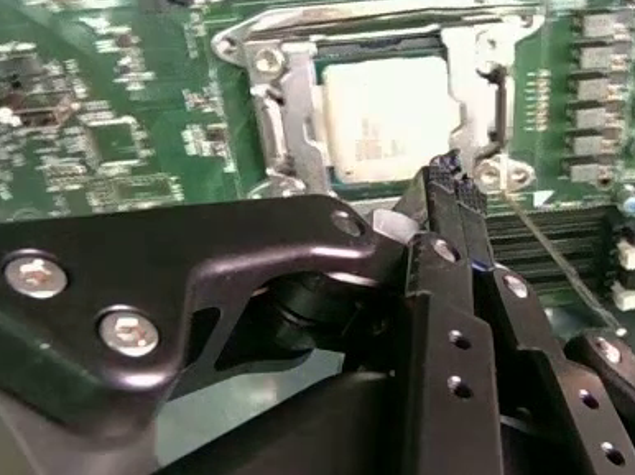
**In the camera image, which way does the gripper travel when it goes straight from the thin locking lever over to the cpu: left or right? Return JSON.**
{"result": "left"}

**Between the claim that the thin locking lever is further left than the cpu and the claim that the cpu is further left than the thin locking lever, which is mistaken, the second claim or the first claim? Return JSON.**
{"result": "the first claim"}

